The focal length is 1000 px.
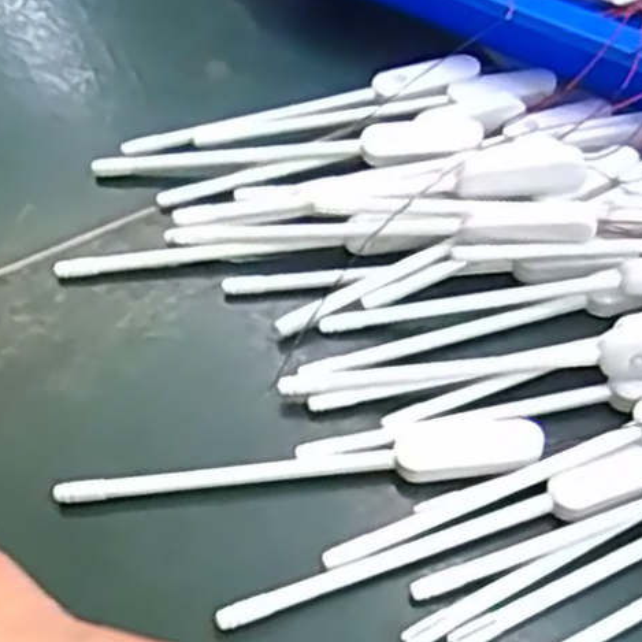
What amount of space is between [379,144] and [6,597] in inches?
8.42

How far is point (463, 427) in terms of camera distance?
307mm

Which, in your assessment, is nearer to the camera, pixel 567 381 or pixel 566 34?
pixel 567 381

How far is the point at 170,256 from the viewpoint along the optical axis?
36.0 cm

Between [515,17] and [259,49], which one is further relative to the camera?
[259,49]

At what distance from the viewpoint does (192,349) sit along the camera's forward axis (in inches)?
13.38

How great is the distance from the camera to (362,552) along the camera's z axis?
0.289 metres

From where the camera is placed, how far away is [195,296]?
35.3 centimetres

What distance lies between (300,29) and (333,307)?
0.156 m

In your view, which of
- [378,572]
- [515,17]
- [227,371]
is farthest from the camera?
[515,17]

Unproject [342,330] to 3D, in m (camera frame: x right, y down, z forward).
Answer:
(0.008, 0.003, 0.339)

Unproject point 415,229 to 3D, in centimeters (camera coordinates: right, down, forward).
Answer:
(3.3, -3.2, 34.4)

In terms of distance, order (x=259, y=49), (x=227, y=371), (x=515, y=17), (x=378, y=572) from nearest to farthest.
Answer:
1. (x=378, y=572)
2. (x=227, y=371)
3. (x=515, y=17)
4. (x=259, y=49)

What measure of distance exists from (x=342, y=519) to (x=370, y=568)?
0.069ft

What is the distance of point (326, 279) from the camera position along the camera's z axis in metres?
0.349

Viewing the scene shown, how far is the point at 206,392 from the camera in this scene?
0.330m

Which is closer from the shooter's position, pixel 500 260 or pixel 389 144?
pixel 500 260

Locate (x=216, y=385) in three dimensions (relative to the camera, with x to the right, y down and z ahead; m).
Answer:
(-0.034, 0.021, 0.331)

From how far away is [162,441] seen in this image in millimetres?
317

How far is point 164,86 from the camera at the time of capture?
1.367 ft

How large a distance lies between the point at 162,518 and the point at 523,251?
14.5 centimetres

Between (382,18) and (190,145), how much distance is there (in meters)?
0.114

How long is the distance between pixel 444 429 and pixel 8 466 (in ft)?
0.429
